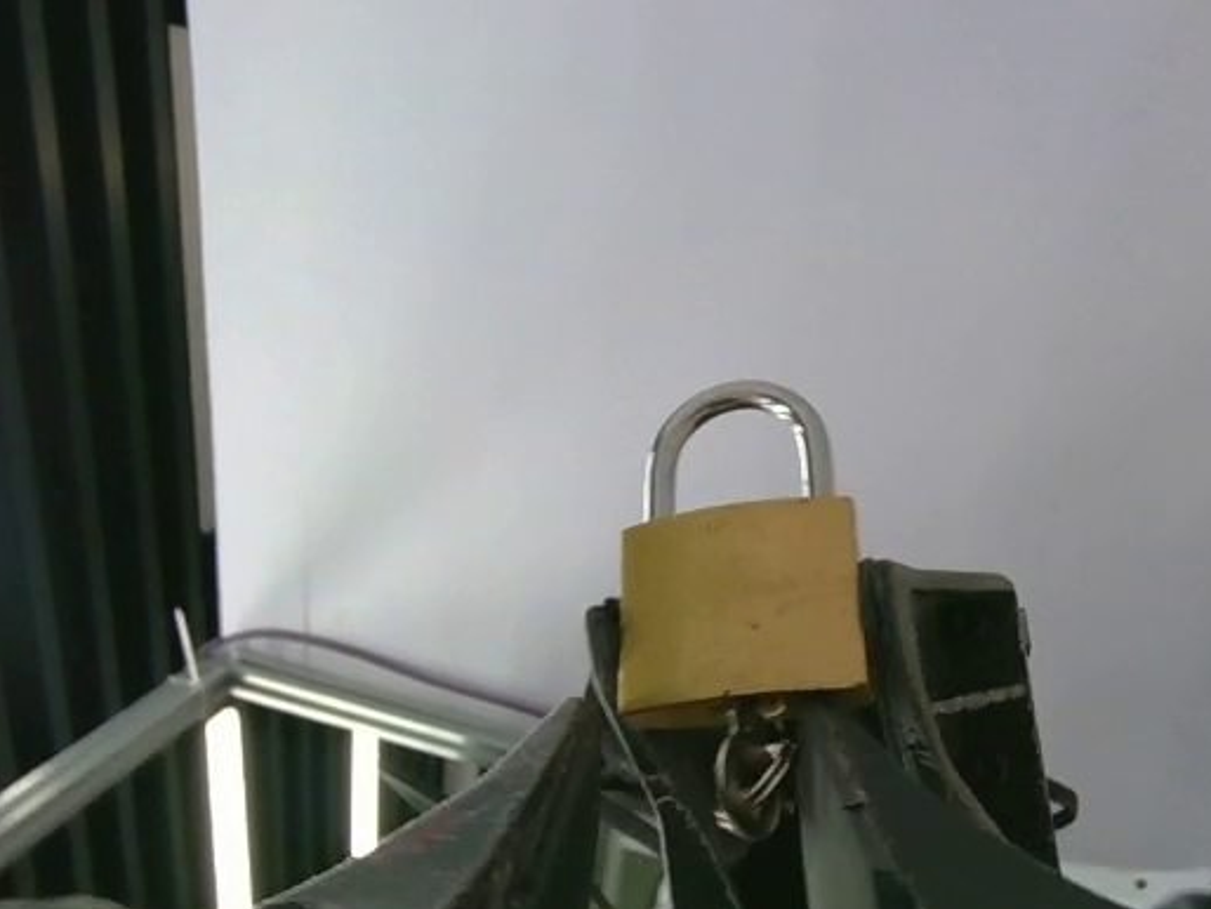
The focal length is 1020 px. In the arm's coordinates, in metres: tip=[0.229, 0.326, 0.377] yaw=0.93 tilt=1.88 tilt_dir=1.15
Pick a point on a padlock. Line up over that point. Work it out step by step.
Padlock: at (743, 625)
Going straight down, the gripper lands at: (706, 712)
Error right in the image ≈ 0.012 m
Error up in the image ≈ -0.007 m, ignoring height (the point only appears above the landing spot because of the viewpoint)
Image right, in the arm's axes = (cos(yaw), sin(yaw)) = (cos(0.93), sin(0.93)) = (0.598, 0.802)
Image up, in the arm's axes = (-sin(yaw), cos(yaw)) = (-0.802, 0.598)
Move = error right × image right + error up × image up = 0.012 × (0.598, 0.802) + (-0.007) × (-0.802, 0.598) = (0.013, 0.005) m
Target = tip + move = (0.229, 0.326) + (0.013, 0.005) = (0.242, 0.331) m
Distance to move = √(0.013² + 0.005²) = 0.014 m
Lined up before the move (within 0.02 m)? 0.014 < 0.02, so yes
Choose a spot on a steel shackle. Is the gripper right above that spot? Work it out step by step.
Steel shackle: at (818, 483)
Going straight down, the gripper lands at: (706, 712)
Error right in the image ≈ 0.042 m
Error up in the image ≈ -0.003 m
Image right, in the arm's axes = (cos(yaw), sin(yaw)) = (cos(0.93), sin(0.93)) = (0.598, 0.802)
Image up, in the arm's axes = (-sin(yaw), cos(yaw)) = (-0.802, 0.598)
Move = error right × image right + error up × image up = 0.042 × (0.598, 0.802) + (-0.003) × (-0.802, 0.598) = (0.028, 0.032) m
Target = tip + move = (0.229, 0.326) + (0.028, 0.032) = (0.257, 0.358) m
Distance to move = √(0.028² + 0.032²) = 0.043 m
Lined up (within 0.02 m)? 0.043 ≥ 0.02, so no
